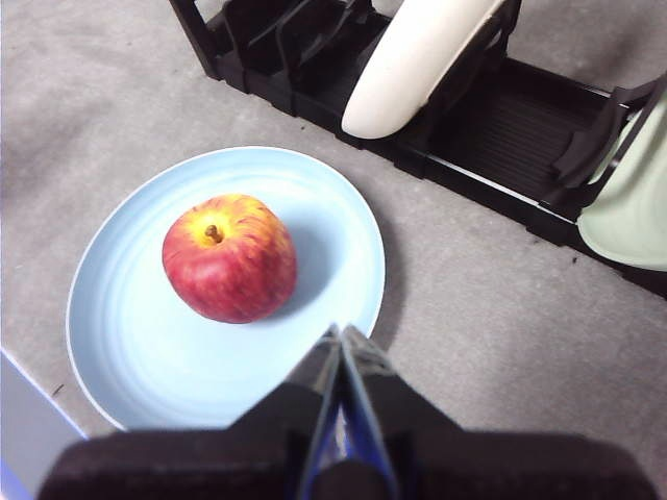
Measured across, the apple at (230,257) comes to 7 cm.
The real-world distance between the apple at (230,257) and the blue plate at (136,344) is approximately 11 cm.
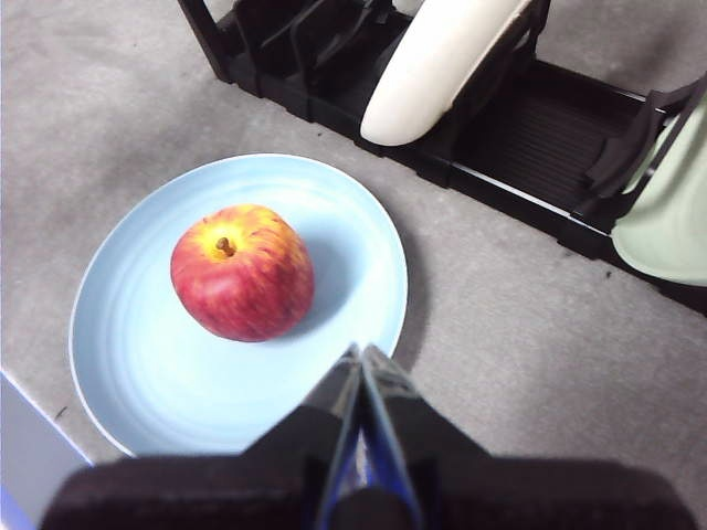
The real-world distance between the plate at (145,364) and the apple at (242,271) is approximately 10 cm.
